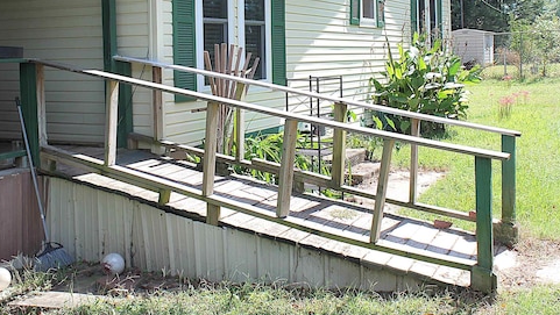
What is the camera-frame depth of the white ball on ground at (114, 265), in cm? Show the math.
Edges: (101, 264), (125, 264)
True size across the line of sight ≈ 18.5 cm
Apparent size = 125 - 101 = 24 px
Focal length ≈ 660 px
Distance = focal length * true size / apparent size = 660 * 18.5 / 24 = 508.8 cm
